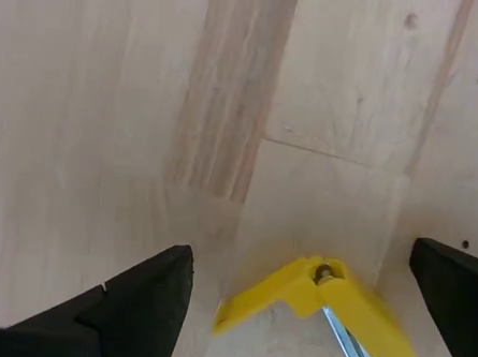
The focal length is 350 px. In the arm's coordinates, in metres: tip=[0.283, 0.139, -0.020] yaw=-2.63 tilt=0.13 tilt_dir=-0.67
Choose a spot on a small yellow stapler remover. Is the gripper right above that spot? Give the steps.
Small yellow stapler remover: at (315, 284)
Spot straight below the gripper: (303, 255)
Error right in the image ≈ 0.002 m
Error up in the image ≈ 0.002 m
Image right, in the arm's axes = (cos(yaw), sin(yaw)) = (cos(-2.63), sin(-2.63)) = (-0.872, -0.490)
Image up, in the arm's axes = (-sin(yaw), cos(yaw)) = (0.490, -0.872)
Move = error right · image right + error up · image up = 0.002 · (-0.872, -0.490) + 0.002 · (0.490, -0.872) = (-0.001, -0.003) m
Goal = tip + move = (0.283, 0.139) + (-0.001, -0.003) = (0.282, 0.136) m
Length of the move = √((-0.001)² + (-0.003)²) = 0.003 m
Lined up (within 0.02 m)? 0.003 < 0.02, so yes
